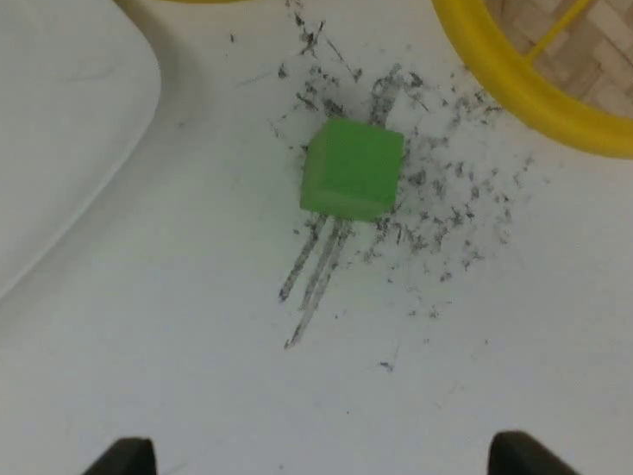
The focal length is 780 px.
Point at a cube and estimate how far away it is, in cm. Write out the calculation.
Location: (353, 159)
Opposite edges: (343, 217), (361, 123)
Size in pixels = √((361 - 343)² + (217 - 123)²) = 96 px
Real size ≈ 4.4 cm
Distance = focal length · real size / size in pixels = 780 · 4.4 / 96 = 35.8 cm
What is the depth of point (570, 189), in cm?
40.5
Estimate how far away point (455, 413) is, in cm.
36.9
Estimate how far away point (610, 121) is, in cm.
39.5
